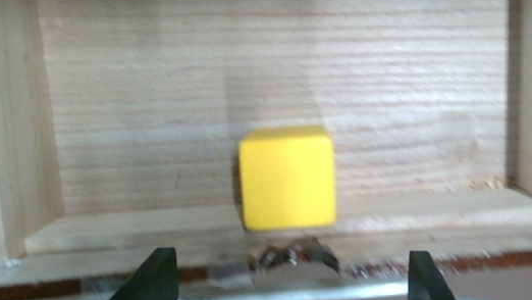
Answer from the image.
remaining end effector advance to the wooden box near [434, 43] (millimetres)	99
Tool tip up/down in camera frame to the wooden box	up
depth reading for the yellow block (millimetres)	205
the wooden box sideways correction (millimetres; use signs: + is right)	+83
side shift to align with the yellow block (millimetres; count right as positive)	-7
